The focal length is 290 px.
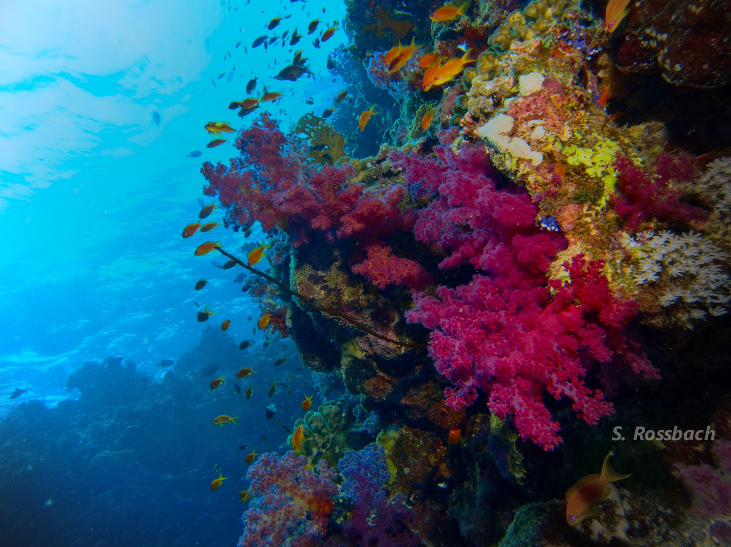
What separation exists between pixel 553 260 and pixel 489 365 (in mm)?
863

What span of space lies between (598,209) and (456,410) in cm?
263

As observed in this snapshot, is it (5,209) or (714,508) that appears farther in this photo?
(5,209)

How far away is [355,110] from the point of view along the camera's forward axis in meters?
13.2

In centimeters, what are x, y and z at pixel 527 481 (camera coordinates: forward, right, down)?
(258, 145, 185)

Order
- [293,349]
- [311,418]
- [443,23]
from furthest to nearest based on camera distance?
[293,349], [311,418], [443,23]

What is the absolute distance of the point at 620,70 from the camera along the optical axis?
2.27 metres

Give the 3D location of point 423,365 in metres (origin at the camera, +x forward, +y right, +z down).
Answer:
(3.92, 0.79, 1.25)

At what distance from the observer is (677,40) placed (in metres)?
1.69

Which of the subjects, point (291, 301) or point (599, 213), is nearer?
point (599, 213)

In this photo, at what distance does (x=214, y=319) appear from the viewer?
148ft

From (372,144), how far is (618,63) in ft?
33.6

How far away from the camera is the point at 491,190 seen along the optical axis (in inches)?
91.0

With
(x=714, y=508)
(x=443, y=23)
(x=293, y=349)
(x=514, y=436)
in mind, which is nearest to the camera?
(x=714, y=508)

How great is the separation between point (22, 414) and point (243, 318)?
26.7m

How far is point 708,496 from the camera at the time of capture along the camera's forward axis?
4.84 ft

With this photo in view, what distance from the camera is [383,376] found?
4184 millimetres

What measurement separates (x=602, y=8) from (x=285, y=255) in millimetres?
4993

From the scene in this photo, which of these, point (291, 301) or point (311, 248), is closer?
point (311, 248)

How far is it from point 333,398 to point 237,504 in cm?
700

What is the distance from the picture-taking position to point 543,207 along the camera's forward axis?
2.00 metres

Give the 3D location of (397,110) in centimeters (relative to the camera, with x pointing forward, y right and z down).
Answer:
(1093, 122, -617)

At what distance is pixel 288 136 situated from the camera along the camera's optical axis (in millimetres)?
6453
